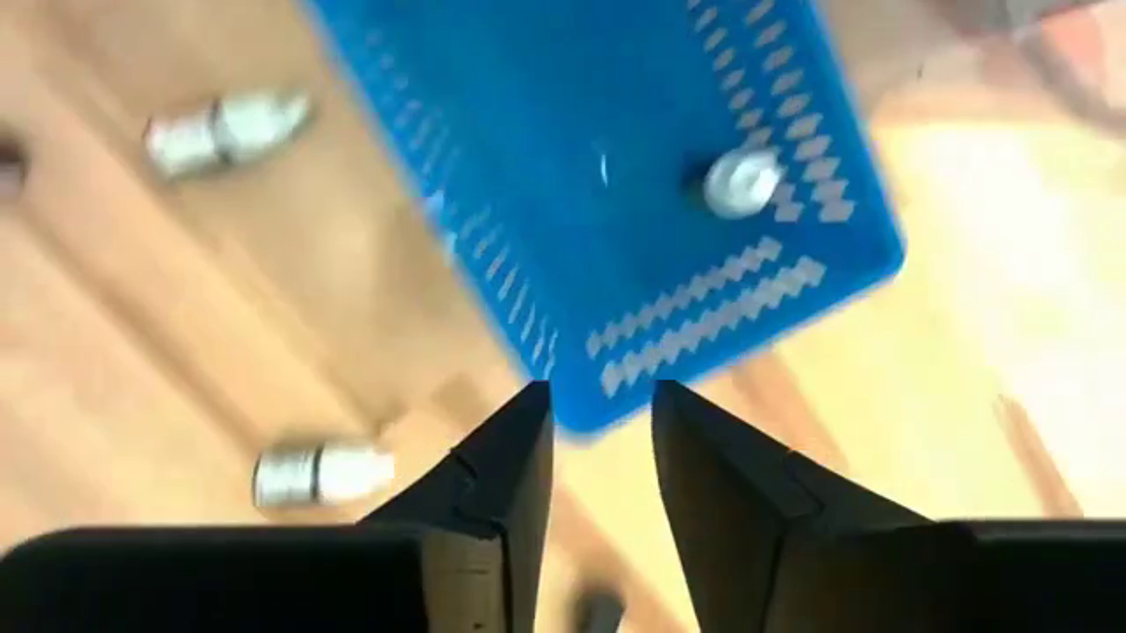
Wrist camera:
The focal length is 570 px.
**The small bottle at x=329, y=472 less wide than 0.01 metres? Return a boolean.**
false

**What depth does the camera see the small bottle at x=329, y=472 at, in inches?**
roughly 8.1 inches

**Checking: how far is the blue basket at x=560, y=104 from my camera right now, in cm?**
roughly 19.6 centimetres

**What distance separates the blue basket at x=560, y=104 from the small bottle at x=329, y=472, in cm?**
roughly 15.3 centimetres

